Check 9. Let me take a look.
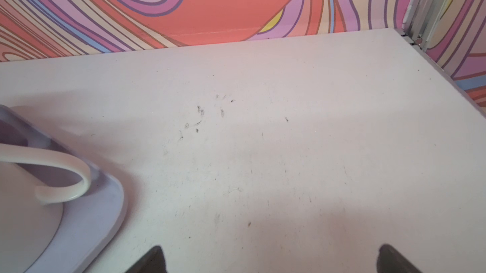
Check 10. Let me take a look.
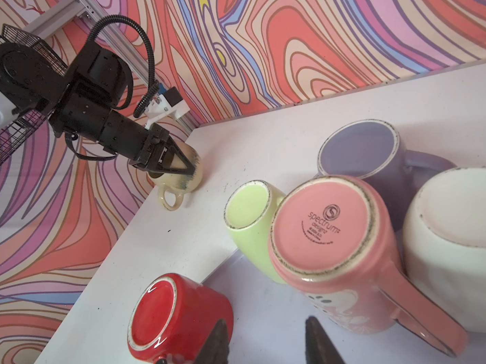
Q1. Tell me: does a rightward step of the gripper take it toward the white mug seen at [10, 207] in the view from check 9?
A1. No

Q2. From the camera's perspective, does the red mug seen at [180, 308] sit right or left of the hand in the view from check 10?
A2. Left

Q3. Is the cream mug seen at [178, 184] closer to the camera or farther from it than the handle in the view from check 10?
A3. Farther

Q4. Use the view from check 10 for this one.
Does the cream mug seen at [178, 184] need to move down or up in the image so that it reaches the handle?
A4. Down

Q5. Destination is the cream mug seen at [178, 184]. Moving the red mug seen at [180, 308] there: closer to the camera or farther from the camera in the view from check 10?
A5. Farther

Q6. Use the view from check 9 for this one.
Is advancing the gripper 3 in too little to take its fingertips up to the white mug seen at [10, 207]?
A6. No

